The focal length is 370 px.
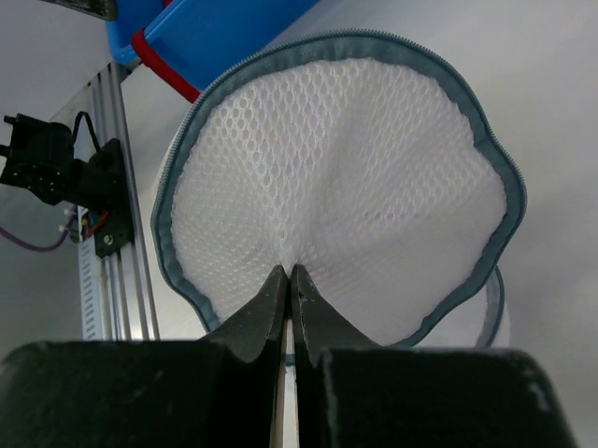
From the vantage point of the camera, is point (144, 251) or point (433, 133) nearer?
point (433, 133)

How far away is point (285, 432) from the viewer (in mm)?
314

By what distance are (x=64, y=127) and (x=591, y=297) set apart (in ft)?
1.902

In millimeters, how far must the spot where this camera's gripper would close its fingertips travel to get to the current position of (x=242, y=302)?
26

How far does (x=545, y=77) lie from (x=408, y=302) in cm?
24.9

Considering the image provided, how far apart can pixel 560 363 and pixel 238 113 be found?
25.7cm

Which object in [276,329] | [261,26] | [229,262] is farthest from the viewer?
[261,26]

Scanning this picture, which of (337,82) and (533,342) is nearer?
(337,82)

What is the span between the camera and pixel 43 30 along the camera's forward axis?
24.48 inches

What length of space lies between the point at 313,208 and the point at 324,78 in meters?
0.046

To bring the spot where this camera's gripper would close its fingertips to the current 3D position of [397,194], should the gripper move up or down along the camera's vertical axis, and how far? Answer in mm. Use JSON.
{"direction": "up", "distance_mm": 33}

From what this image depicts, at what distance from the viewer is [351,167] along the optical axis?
5.44 inches

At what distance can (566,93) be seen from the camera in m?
0.283

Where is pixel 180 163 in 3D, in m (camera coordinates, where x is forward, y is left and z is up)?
(0.134, 0.043, 0.023)

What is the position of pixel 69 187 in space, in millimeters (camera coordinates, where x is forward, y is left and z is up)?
(480, 303, 53)

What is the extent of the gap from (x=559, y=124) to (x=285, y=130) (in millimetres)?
259

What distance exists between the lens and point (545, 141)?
281 mm

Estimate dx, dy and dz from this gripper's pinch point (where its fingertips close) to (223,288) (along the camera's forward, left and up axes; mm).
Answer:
(9, 29, -6)

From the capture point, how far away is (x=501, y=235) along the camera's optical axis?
0.535ft

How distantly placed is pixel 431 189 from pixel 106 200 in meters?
0.506

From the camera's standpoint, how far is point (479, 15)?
34.0 cm

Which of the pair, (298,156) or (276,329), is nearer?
(276,329)

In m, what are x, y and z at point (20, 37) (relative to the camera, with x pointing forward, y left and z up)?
(0.619, 0.476, 0.324)

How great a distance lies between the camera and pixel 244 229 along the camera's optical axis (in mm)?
144

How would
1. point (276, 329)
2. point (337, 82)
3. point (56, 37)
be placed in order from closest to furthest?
point (276, 329), point (337, 82), point (56, 37)

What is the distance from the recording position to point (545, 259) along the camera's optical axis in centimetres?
25.9

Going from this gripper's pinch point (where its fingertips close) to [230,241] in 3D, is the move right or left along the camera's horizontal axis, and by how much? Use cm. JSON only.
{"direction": "left", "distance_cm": 2.4}
